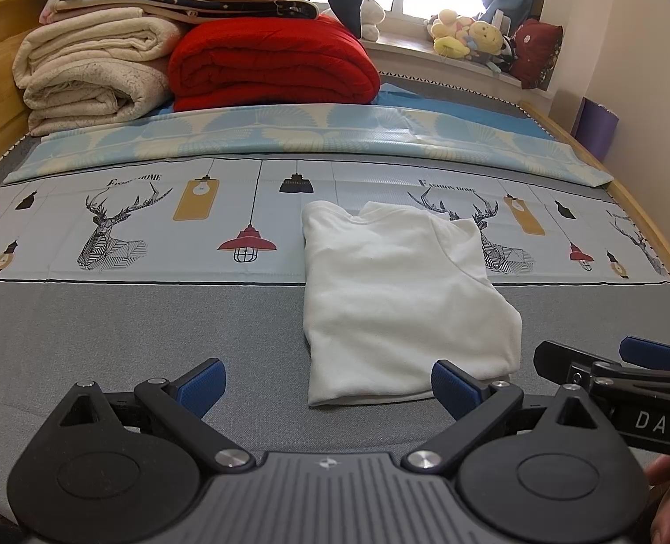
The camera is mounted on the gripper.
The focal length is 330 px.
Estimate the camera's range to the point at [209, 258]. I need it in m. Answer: 0.421 m or so.
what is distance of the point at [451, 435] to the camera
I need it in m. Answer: It's 0.068 m away.
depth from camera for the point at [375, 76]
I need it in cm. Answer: About 79.2 cm from the camera.
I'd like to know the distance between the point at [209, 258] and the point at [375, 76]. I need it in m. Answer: I get 0.703 m.
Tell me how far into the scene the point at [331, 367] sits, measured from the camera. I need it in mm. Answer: 300 mm, roughly.
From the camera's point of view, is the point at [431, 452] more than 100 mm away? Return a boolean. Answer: false
